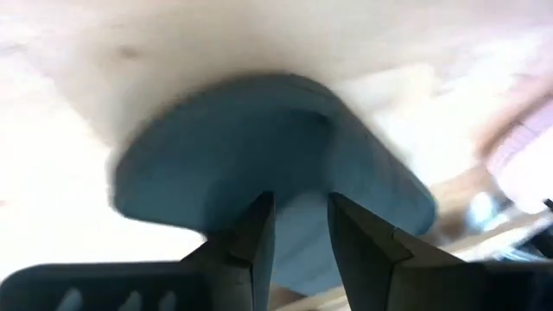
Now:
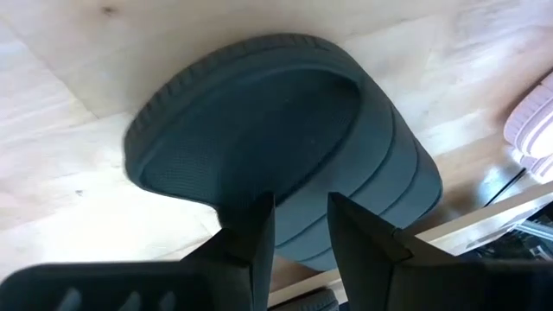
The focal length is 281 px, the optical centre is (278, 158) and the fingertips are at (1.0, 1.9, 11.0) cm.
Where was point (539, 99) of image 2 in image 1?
[518, 136]
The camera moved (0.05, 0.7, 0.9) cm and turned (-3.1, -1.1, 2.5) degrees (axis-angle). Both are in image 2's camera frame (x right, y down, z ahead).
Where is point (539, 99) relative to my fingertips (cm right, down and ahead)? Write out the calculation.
Match in image 1: (518, 136)
Lens distortion: small
Corrected for the turn = (518, 136) rotated by (3.1, 1.1, -2.5) degrees = (528, 109)
Parallax in x = 528 - 539 = -11 px
Pixels from centre = 528 - 278 = 250 px
Depth = (focal length × move right - pixels from centre × move ahead) / parallax = (281 × 0.05 - 250 × 0.9) / (-11) = (14.05 - 225) / (-11) = -210.95 / (-11) = 19.2 cm
Right of the camera ≈ 18.1 cm
Down from the camera ≈ -4.1 cm
From the fingertips = (right, down, depth) - fingertips = (18.1, -4.1, 19.2) - (1.0, 1.9, 11.0) = (17.1, -6.0, 8.2) cm
If I closed now, would that point be between the fingertips? no
